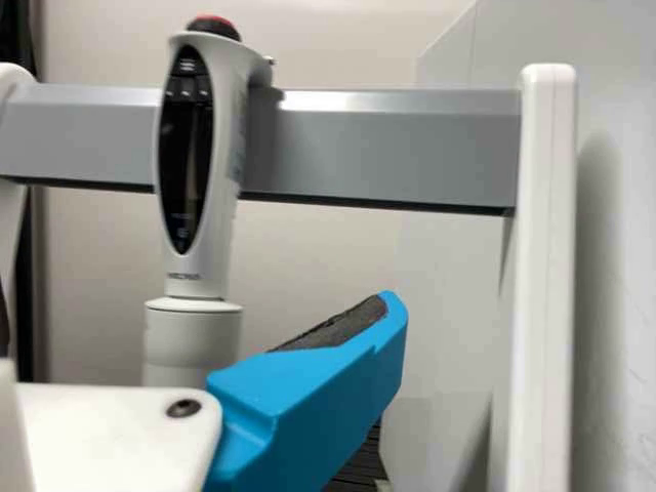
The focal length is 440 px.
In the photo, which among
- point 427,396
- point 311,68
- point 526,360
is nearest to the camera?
point 526,360

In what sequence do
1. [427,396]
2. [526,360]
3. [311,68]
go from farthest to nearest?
[311,68] > [427,396] > [526,360]

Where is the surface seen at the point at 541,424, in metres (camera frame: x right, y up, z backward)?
(0.072, -0.065, -0.156)

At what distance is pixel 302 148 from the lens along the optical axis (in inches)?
7.25

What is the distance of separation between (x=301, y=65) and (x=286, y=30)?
0.180ft

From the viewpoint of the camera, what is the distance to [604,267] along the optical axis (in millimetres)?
184

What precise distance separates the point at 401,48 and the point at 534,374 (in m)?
0.594

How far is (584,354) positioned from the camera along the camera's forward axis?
19.1 centimetres

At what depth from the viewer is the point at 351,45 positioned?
0.661 m

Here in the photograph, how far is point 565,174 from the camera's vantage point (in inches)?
6.42

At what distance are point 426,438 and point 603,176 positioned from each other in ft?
0.820

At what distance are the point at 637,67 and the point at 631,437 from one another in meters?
0.142

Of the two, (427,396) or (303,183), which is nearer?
(303,183)

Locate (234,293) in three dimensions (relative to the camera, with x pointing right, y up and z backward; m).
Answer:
(-0.170, -0.091, -0.744)

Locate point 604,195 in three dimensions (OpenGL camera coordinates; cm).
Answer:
(11.2, 1.9, -18.6)

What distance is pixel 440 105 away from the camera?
0.176 meters

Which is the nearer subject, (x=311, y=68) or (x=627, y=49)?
(x=627, y=49)

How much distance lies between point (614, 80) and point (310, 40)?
562 millimetres

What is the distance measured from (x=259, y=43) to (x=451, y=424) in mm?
608

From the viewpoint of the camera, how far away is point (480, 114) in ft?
0.564

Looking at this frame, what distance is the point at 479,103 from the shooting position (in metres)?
0.174

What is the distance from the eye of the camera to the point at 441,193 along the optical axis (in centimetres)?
17.4

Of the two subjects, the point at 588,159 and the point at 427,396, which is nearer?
the point at 588,159
